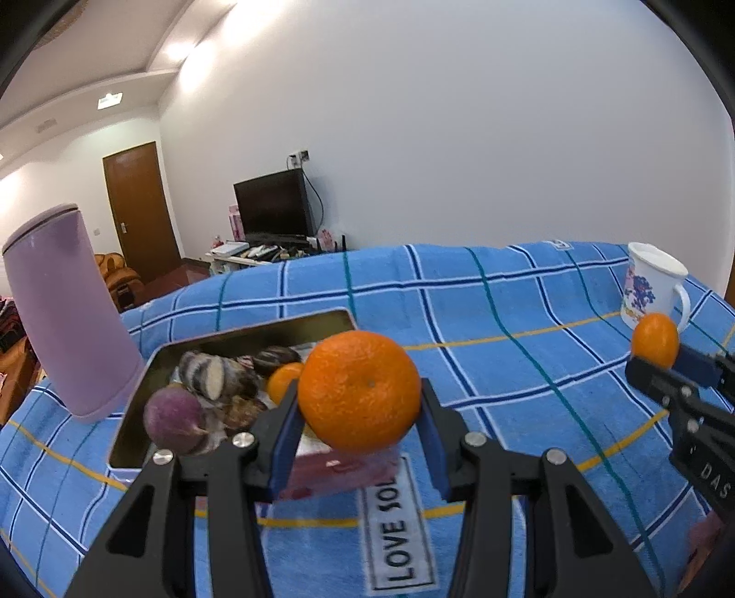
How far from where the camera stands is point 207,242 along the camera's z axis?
114.98 inches

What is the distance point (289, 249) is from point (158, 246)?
3114 millimetres

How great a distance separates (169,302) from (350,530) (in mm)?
351

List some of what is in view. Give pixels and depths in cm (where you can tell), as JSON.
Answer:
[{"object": "pink rectangular metal tin", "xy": [257, 329], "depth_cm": 25.1}, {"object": "dull purple round fruit", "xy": [175, 421], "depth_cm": 15.5}, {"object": "tall lilac cylindrical flask", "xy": [69, 313]}, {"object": "round orange mandarin", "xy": [359, 390], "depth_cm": 9.0}]

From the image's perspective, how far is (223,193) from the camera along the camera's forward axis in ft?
7.560

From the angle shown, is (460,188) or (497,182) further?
(460,188)

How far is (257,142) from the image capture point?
1.745m

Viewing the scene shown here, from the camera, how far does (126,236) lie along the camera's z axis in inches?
112.27

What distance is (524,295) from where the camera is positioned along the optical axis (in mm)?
295

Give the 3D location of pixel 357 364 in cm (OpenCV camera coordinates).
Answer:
(-0.1, 1.7, 9.4)

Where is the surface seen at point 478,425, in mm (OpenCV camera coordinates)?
(84, 78, 176)

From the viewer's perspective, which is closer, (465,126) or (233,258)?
(465,126)

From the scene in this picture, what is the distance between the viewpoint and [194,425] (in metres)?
0.163

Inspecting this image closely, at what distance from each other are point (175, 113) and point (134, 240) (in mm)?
1873

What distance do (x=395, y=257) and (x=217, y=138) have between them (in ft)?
8.785

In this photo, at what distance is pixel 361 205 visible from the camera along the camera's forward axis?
1.518 meters

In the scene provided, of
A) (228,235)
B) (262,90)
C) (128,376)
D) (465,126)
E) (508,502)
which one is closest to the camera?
(508,502)

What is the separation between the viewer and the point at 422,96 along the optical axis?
1.004 metres
